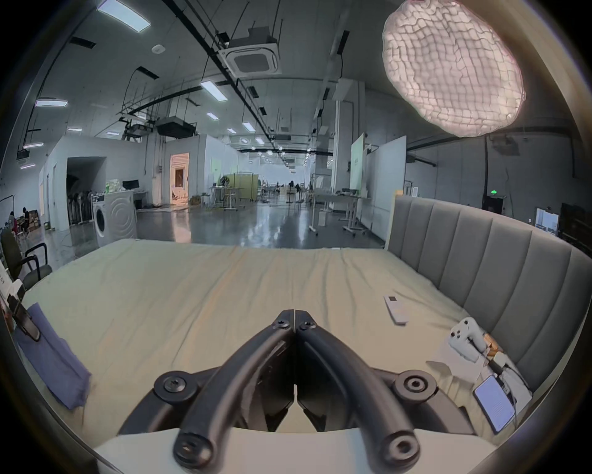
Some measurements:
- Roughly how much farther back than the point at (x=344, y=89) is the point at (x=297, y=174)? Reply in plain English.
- by 3.69m
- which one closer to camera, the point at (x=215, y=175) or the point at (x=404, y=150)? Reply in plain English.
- That would be the point at (x=404, y=150).
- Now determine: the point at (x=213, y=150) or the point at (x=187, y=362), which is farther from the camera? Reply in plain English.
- The point at (x=213, y=150) lies farther out.
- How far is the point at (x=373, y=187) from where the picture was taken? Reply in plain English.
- Maybe 3.35m.
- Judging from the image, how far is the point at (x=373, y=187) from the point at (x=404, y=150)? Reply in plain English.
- They're about 1.31m apart.
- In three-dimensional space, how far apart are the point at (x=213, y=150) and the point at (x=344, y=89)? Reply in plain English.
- About 5.56m, straight-line.
